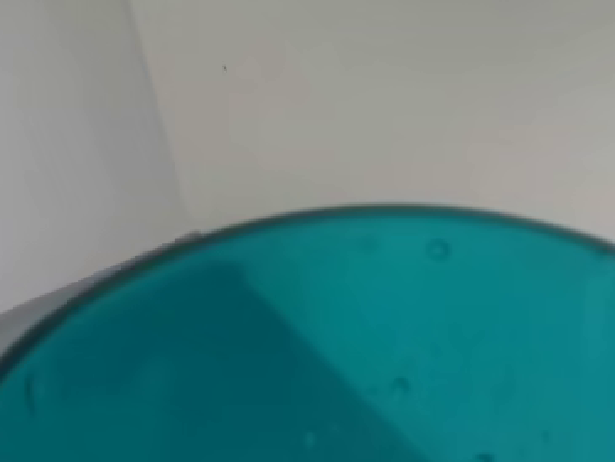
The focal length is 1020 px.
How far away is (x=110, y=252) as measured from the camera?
0.61 m

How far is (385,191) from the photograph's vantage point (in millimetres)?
439

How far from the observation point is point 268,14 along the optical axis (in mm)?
459

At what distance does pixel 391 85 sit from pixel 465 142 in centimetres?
4.4

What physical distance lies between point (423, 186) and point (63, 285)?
27.5 centimetres

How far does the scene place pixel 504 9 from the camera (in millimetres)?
318

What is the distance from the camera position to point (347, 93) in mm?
429

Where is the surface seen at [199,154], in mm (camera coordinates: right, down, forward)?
(-65, -46, 623)

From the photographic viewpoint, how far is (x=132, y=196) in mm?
596

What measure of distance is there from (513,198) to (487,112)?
0.105ft

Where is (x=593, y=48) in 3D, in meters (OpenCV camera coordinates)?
(0.081, -0.051, 0.292)

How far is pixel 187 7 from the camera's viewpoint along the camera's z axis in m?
0.53

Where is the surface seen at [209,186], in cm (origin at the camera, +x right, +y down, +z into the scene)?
(-6.0, -2.7, 63.5)

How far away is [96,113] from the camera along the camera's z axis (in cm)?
56.3

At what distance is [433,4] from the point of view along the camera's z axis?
0.35 meters
